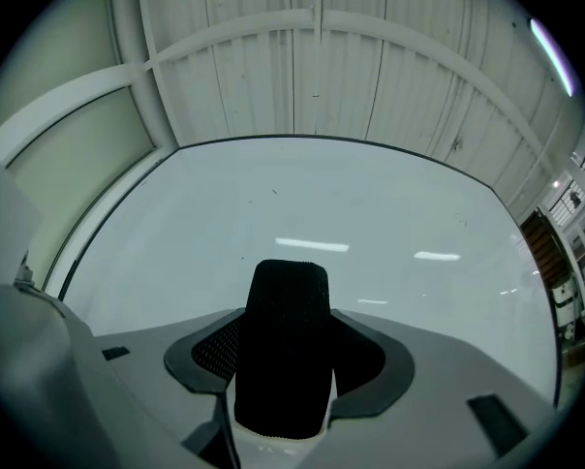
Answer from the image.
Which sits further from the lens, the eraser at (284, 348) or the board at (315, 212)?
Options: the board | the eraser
the board
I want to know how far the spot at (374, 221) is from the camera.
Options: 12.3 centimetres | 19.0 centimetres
19.0 centimetres
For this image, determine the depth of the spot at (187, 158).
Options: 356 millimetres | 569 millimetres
356 millimetres
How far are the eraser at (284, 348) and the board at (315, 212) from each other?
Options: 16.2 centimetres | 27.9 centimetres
16.2 centimetres
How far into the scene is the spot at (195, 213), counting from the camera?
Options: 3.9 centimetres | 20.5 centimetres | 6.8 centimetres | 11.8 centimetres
20.5 centimetres
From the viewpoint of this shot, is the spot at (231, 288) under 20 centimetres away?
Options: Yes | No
Yes
